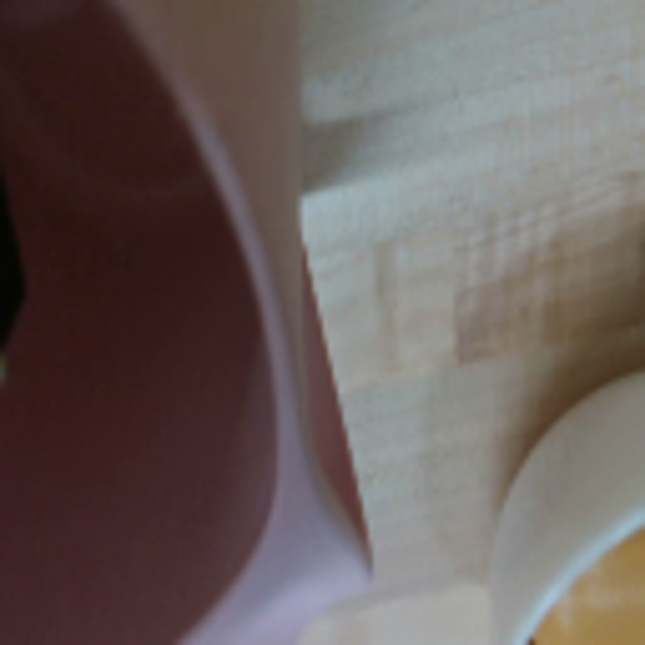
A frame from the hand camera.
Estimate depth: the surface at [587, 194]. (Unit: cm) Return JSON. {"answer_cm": 15.7}
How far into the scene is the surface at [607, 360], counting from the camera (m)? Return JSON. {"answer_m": 0.178}
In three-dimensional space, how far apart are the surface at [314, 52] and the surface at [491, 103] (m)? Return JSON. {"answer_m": 0.042}
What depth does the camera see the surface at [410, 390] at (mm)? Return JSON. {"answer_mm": 180}
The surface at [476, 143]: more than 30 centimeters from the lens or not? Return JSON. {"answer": false}
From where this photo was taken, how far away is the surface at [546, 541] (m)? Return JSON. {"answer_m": 0.153}
